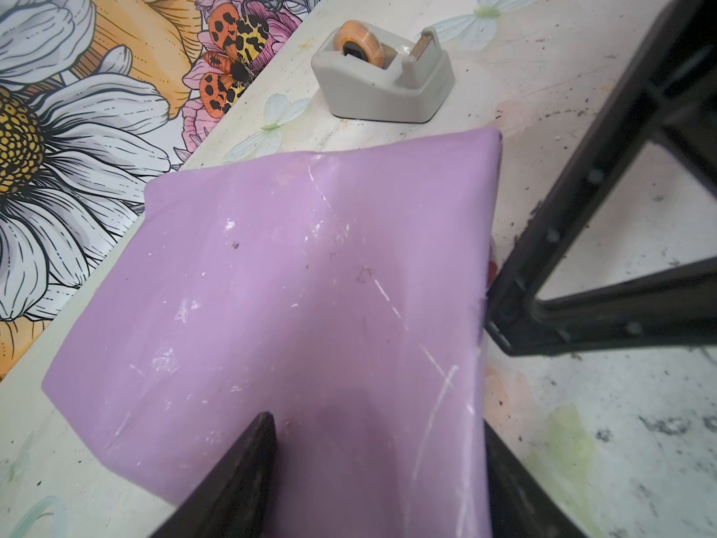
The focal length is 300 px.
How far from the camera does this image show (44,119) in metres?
0.327

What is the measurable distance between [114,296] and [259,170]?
0.342 feet

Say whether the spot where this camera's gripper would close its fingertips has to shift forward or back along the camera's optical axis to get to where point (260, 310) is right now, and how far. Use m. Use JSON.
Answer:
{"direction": "forward", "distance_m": 0.031}

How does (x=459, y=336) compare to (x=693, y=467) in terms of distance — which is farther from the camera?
(x=693, y=467)

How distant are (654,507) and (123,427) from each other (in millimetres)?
203

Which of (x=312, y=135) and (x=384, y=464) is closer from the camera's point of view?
(x=384, y=464)

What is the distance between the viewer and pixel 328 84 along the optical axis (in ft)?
0.883

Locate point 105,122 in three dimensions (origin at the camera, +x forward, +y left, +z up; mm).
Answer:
(362, 297, 162)

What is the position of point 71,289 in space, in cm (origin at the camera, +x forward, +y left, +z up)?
(39.9, 36.3, -2.4)

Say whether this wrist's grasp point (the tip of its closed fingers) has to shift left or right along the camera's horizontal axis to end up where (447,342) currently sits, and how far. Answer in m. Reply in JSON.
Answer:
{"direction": "right", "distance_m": 0.020}

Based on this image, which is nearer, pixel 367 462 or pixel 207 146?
pixel 367 462

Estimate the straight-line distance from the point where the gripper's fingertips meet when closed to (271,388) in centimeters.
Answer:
3.6

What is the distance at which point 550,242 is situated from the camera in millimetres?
73

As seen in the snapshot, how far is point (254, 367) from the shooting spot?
115 millimetres

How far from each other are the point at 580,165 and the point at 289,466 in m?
0.106

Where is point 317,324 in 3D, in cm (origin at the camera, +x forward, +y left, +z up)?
(10.8, 1.4, -1.8)

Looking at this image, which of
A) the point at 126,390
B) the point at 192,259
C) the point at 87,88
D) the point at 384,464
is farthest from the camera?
the point at 87,88

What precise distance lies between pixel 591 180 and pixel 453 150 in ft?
0.182

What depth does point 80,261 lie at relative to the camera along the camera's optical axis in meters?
0.395

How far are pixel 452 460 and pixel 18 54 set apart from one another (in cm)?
48.1

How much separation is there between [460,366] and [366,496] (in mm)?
38

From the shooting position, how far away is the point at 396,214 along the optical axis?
10.6 centimetres

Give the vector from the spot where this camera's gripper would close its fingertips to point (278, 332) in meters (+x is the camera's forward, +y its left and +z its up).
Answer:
(0.021, 0.033, 0.025)

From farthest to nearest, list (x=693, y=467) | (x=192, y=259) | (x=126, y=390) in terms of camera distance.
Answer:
(x=192, y=259), (x=126, y=390), (x=693, y=467)

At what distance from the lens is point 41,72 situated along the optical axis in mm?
314

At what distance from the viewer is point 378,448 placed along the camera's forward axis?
0.260 ft

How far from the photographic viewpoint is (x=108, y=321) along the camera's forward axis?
164mm
